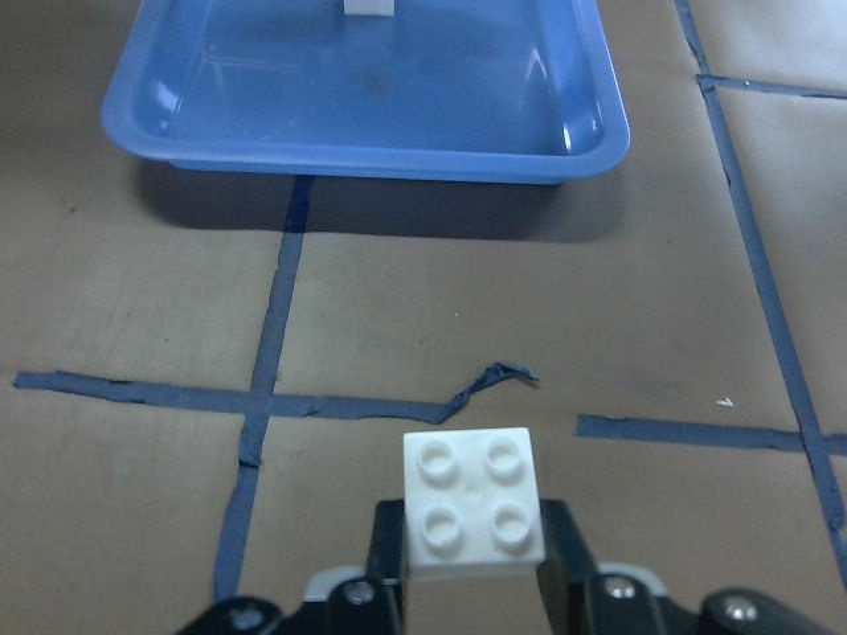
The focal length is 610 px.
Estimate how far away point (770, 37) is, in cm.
44.0
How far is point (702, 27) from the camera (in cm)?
44.4
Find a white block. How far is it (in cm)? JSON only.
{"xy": [471, 490], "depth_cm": 14.3}
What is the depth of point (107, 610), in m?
0.224
